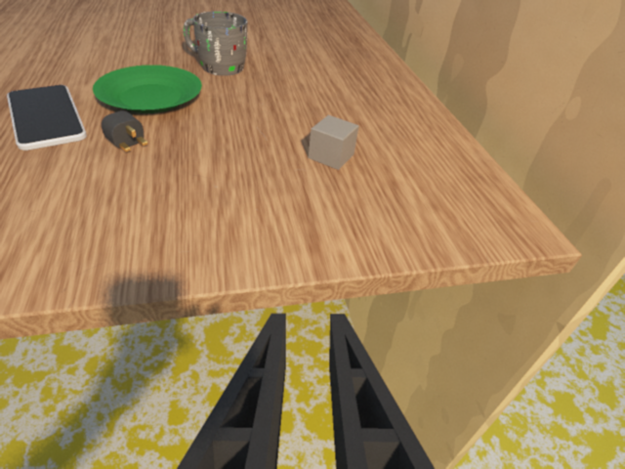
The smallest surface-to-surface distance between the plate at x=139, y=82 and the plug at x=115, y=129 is 2.3 cm.
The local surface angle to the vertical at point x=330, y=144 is 0°.
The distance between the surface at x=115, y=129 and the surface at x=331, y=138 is 24.9 cm.
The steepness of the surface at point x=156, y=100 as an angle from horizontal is 0°.
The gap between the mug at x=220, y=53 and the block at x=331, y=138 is 23.6 cm.
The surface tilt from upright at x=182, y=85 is 62°.
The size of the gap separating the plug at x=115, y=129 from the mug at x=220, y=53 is 20.1 cm.
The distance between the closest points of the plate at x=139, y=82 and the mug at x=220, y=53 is 4.5 cm.
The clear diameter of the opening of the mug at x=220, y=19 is 7.9 cm.
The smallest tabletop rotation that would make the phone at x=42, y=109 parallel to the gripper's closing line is 59°.
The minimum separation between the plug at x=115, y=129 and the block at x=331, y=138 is 19.5 cm.
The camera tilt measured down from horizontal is 43°.
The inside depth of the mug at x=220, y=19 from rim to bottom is 7.1 cm.
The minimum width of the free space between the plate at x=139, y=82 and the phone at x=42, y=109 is 2.9 cm.
